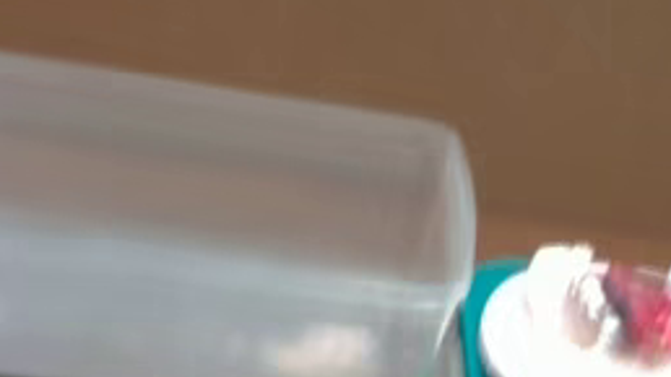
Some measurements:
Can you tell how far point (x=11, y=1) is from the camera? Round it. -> 62 cm
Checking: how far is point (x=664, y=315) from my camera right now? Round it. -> 40 cm
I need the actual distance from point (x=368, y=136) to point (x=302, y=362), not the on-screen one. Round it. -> 17 cm
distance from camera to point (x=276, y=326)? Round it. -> 32 cm
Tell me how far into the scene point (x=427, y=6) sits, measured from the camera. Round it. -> 59 cm
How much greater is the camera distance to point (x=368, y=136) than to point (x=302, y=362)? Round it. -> 14 cm
